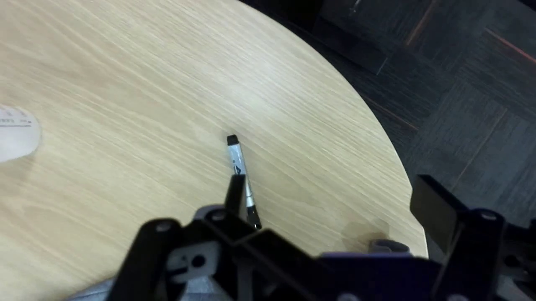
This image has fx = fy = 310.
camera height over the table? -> 16.4 in
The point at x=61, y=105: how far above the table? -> 0.0 in
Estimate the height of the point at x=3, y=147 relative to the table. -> 2.4 in
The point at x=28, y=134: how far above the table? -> 0.9 in
